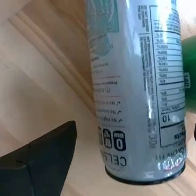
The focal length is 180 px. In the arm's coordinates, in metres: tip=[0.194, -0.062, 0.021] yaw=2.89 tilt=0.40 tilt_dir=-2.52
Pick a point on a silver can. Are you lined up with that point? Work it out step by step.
Silver can: at (136, 81)
Where the gripper would land: (140, 127)
Error right in the image ~ -0.010 m
Error up in the image ~ 0.027 m
Image right, in the arm's axes = (cos(yaw), sin(yaw)) = (cos(2.89), sin(2.89)) = (-0.969, 0.249)
Image up, in the arm's axes = (-sin(yaw), cos(yaw)) = (-0.249, -0.969)
Move = error right * image right + error up * image up = -0.010 * (-0.969, 0.249) + 0.027 * (-0.249, -0.969) = (0.003, -0.029) m
Goal = tip + move = (0.194, -0.062) + (0.003, -0.029) = (0.197, -0.091) m
Length of the move = sqrt(0.003**2 + (-0.029)**2) = 0.029 m
Lined up (within 0.02 m)? 0.029 >= 0.02, so no
